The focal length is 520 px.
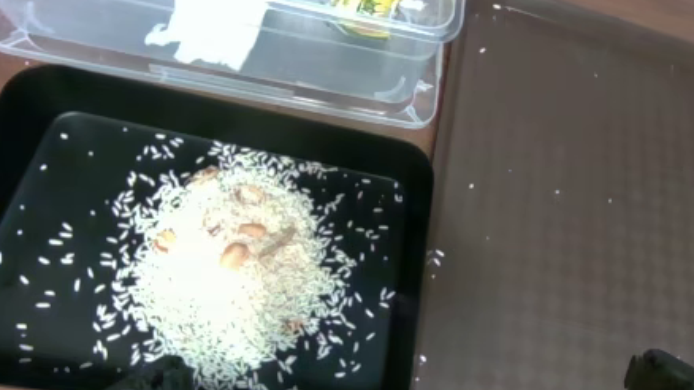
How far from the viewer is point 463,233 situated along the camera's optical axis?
369 millimetres

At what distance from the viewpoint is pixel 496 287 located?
0.354 m

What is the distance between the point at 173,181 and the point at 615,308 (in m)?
0.325

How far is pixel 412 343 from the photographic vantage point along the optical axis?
0.299 m

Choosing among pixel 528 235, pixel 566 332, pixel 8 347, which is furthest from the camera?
pixel 528 235

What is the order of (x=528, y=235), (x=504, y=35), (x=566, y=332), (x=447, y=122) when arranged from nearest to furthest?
(x=566, y=332)
(x=528, y=235)
(x=447, y=122)
(x=504, y=35)

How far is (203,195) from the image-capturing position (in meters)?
0.356

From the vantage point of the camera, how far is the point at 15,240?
13.16 inches

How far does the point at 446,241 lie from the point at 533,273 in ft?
0.224

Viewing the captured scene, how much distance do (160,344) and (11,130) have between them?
16.4 centimetres

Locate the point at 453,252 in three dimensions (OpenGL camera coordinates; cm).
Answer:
(7.7, -4.1, -36.2)

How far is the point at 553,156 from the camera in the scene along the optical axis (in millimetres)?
406

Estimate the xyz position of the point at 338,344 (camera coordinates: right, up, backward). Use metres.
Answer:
(-0.005, -0.094, -0.327)

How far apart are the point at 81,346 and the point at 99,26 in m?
0.215

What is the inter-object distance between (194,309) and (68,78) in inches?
6.80

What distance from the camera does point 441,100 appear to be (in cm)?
41.6

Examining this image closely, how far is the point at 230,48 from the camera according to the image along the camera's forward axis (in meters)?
0.375

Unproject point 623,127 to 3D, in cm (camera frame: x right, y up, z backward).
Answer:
(24.3, 5.9, -42.7)

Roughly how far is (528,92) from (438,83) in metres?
0.083

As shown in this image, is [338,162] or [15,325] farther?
[338,162]

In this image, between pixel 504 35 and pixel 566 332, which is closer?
pixel 566 332

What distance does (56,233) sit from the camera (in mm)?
338

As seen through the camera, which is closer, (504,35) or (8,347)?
(8,347)
